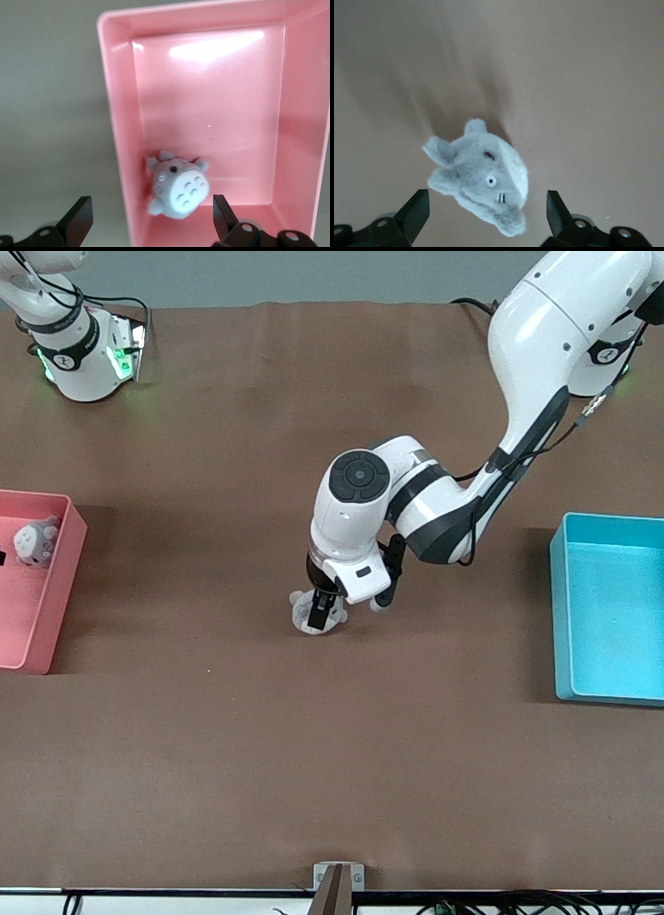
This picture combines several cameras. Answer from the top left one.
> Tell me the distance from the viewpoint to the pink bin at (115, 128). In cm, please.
around 24.3 centimeters
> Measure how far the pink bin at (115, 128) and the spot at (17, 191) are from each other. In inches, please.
around 12.3 inches
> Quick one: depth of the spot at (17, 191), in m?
around 0.404 meters
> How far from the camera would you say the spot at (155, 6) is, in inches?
around 11.4 inches
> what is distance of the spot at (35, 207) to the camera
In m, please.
around 0.411 meters
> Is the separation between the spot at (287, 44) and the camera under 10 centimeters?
no
